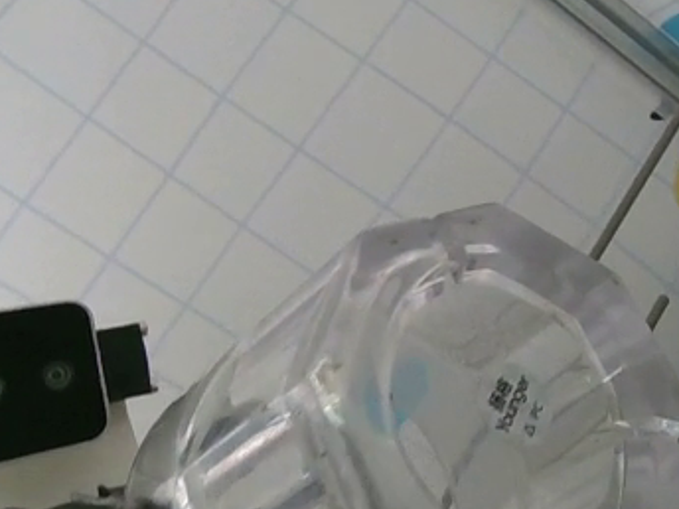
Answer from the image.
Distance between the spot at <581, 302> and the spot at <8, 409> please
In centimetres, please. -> The distance is about 16.6 cm.
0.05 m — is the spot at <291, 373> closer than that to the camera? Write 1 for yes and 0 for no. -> 0
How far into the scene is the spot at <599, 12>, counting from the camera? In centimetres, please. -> It's 64.8 cm away.
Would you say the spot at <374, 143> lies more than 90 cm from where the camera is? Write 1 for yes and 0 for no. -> 0
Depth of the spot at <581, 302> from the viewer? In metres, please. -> 0.115 m or so.
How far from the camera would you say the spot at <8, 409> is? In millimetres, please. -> Approximately 216 mm.
